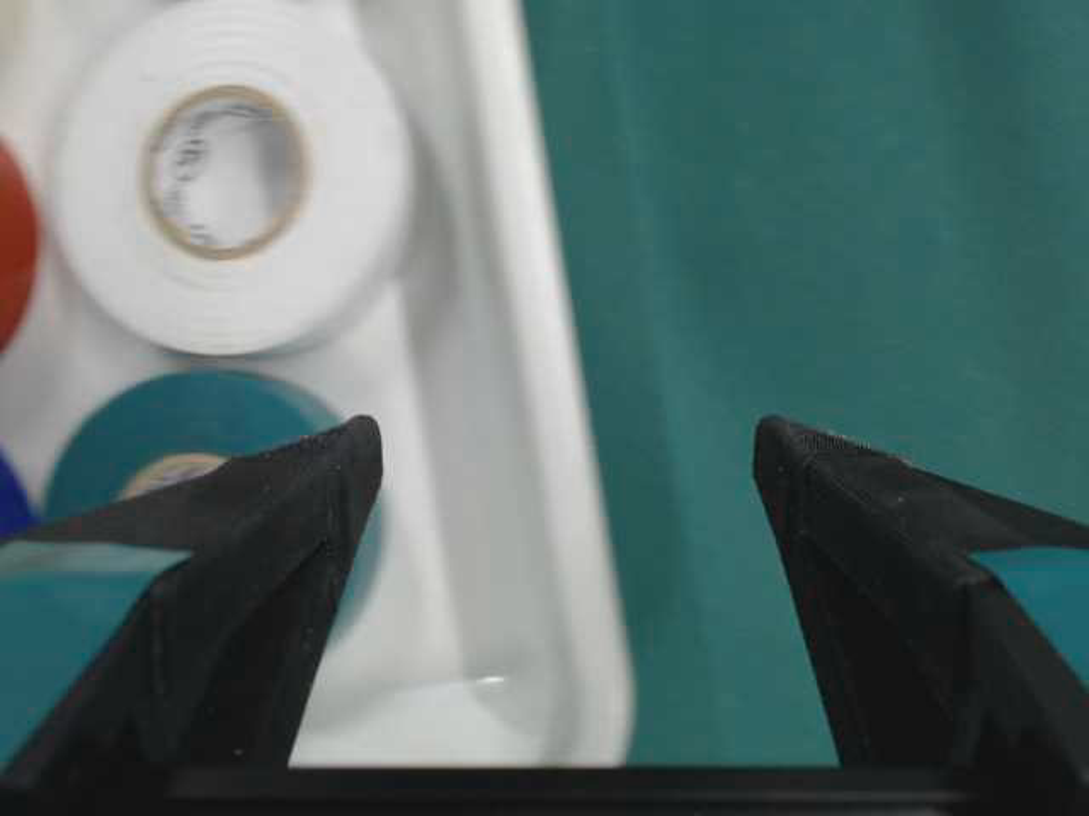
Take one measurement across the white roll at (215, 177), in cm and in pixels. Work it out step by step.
True size ≈ 7.8 cm
Opposite edges: (57, 177), (410, 177)
Size in the image = 410 - 57 = 353 px
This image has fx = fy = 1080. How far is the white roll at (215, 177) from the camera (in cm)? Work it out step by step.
Distance = focal length × true size / size in the image = 1080 × 7.8 / 353 = 23.9 cm
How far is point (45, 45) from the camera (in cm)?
25.6
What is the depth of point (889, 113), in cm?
22.7
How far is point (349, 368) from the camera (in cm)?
24.3
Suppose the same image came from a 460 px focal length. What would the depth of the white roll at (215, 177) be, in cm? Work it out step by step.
Distance = focal length × true size / size in the image = 460 × 7.8 / 353 = 10.2 cm
